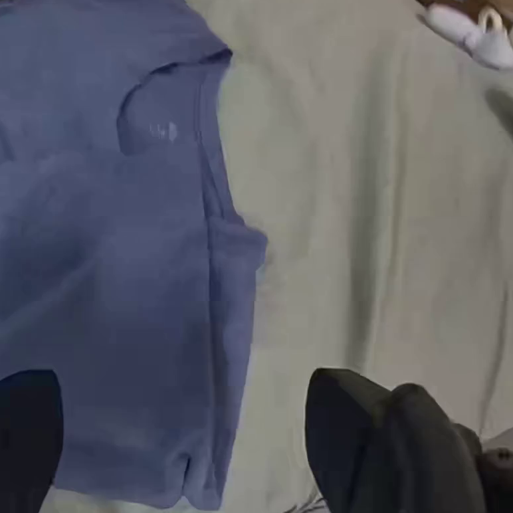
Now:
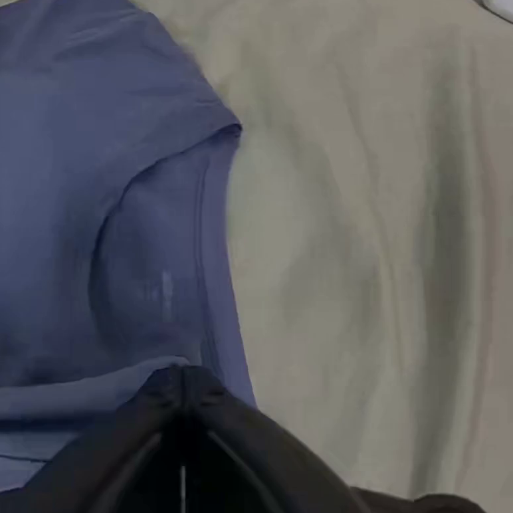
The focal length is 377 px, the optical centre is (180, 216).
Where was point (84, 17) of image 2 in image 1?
out of view
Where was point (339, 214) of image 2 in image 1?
[295, 109]
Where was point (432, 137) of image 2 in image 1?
[365, 83]
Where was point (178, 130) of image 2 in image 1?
[187, 52]
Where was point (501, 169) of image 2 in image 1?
[416, 110]
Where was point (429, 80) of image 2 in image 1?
[369, 55]
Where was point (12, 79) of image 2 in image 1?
[55, 11]
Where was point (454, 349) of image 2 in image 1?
[376, 195]
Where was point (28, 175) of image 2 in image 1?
[69, 65]
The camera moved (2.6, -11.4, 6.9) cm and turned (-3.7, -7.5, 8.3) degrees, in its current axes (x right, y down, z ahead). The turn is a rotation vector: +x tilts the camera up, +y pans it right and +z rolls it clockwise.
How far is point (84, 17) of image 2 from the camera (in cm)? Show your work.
Match in image 1: out of view, so can't triangulate
Estimated depth ≈ 33.4 cm
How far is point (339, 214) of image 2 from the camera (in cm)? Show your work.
Match in image 1: (295, 109)
Lens distortion: too large to triangulate
Estimated depth ≈ 19.0 cm
